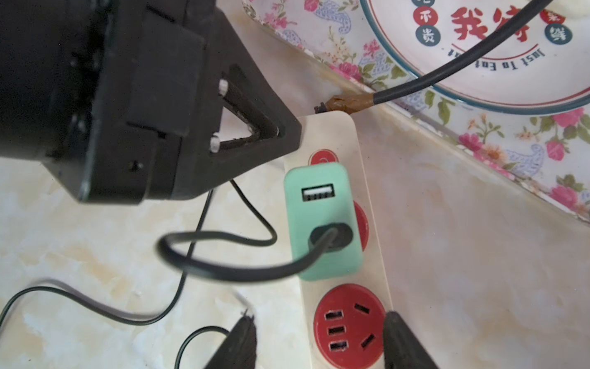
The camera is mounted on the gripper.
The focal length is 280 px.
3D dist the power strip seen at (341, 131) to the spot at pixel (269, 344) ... 5 inches
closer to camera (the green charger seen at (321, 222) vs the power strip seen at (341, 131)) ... The green charger
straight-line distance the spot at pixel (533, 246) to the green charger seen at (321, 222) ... 6 inches
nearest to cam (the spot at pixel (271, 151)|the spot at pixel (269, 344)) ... The spot at pixel (271, 151)
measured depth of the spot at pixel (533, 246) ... 7 inches
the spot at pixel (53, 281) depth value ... 8 inches
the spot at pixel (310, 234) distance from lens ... 4 inches
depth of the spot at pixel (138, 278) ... 7 inches
